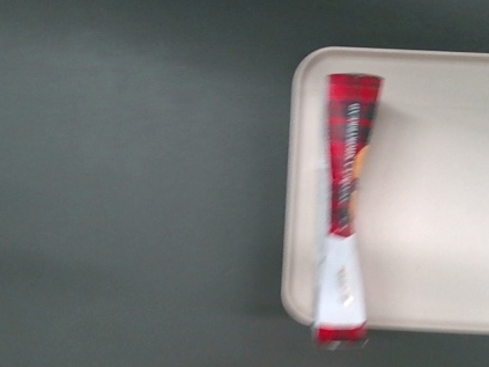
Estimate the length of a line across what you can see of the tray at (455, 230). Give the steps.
Physical size ≈ 27.1 cm
Edges: (451, 332), (463, 53)
Size in the image = √((463 − 451)² + (332 − 53)²) = 279 px
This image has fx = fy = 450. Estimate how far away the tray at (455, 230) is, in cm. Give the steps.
Distance = focal length × physical size / size in the image = 450 × 27.1 / 279 = 43.7 cm
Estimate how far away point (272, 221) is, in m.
0.449
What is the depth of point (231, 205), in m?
0.447
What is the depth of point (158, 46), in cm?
42.5
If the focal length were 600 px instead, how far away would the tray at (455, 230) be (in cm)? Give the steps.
Distance = focal length × physical size / size in the image = 600 × 27.1 / 279 = 58.3 cm
